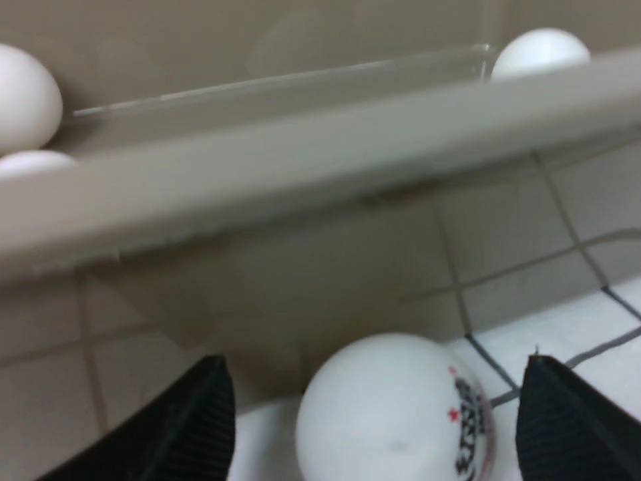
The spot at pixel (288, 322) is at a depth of 116 mm.
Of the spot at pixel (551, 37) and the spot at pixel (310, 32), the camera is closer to the spot at pixel (551, 37).
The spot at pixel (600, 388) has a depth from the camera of 152 mm.
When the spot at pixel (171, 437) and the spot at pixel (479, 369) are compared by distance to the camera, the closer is the spot at pixel (171, 437).
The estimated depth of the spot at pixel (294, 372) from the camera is 137 mm.
